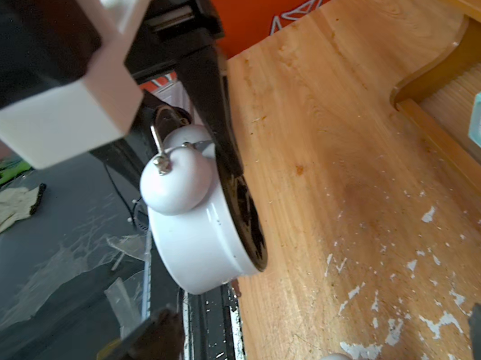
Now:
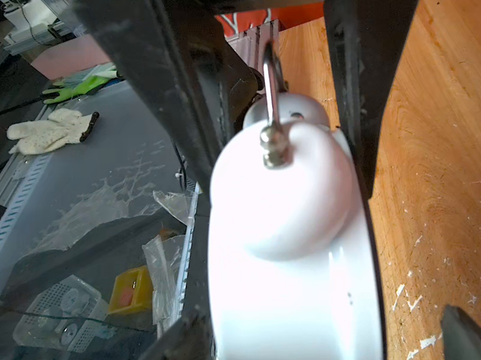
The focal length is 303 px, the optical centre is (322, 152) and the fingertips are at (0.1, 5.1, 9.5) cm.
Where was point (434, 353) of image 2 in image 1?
[360, 298]
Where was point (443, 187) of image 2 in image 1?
[354, 168]
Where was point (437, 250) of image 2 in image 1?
[355, 218]
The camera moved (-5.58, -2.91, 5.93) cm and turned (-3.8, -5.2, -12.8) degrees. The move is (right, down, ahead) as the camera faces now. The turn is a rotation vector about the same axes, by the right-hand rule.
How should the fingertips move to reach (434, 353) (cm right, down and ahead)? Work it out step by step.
Same point in image 1: (360, 298)
Lens distortion: small
Without the rotation = (360, 298) rotated by (3.8, 5.2, 12.8) degrees = (356, 283)
Shift in x = 356 - 434 = -78 px
Pixels from centre = 356 - 322 = 34 px
Depth = (focal length * move right - pixels from centre * move ahead) / shift = (303 * (-5.58) - 34 * 5.93) / (-78) = (-1690.74 - 201.62) / (-78) = -1892.36 / (-78) = 24.3 cm
Right of the camera: about 9.0 cm
Down from the camera: about 15.1 cm
Offset = (right, down, depth) - fingertips = (9.0, 15.1, 24.3) - (0.1, 5.1, 9.5) = (8.9, 10.0, 14.8) cm
Between the fingers? no
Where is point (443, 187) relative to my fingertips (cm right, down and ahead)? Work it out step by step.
Same point in image 1: (354, 168)
Lens distortion: small
Without the rotation = (354, 168) rotated by (3.8, 5.2, 12.8) degrees = (380, 158)
Shift in x = 380 - 443 = -63 px
Pixels from centre = 380 - 322 = 58 px
Depth = (focal length * move right - pixels from centre * move ahead) / shift = (303 * (-5.58) - 58 * 5.93) / (-63) = (-1690.74 - 343.94) / (-63) = -2034.68 / (-63) = 32.3 cm
Right of the camera: about 12.9 cm
Down from the camera: about 3.5 cm
Offset = (right, down, depth) - fingertips = (12.9, 3.5, 32.3) - (0.1, 5.1, 9.5) = (12.8, -1.6, 22.8) cm
Between the fingers? no
